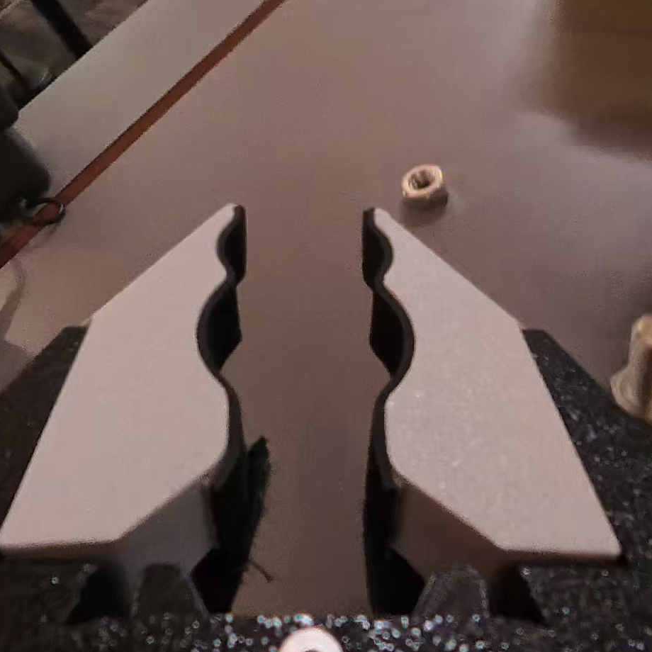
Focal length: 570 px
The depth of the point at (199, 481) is 0.071 m.
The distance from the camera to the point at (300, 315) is 0.222 m.
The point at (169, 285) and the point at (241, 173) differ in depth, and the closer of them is the point at (169, 285).
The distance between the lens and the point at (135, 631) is 0.054 m.
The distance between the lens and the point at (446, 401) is 0.083 m.
